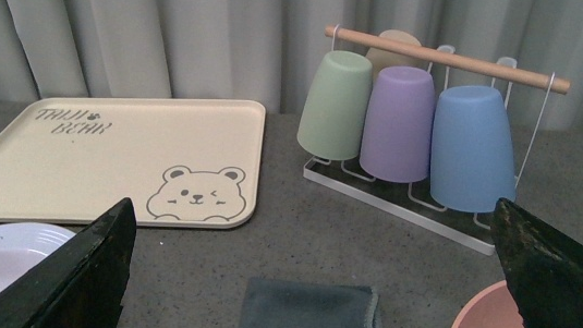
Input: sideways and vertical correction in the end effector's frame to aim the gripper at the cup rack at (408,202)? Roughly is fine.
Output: 15 cm right; 27 cm down
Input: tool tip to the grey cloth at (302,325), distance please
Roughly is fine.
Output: 31 cm
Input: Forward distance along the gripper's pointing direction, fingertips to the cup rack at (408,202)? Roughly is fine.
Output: 30 cm
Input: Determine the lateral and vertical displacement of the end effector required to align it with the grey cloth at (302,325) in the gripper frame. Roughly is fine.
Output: 2 cm right; 27 cm down
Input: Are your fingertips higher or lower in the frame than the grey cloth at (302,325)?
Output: higher
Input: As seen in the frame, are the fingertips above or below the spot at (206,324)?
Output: above
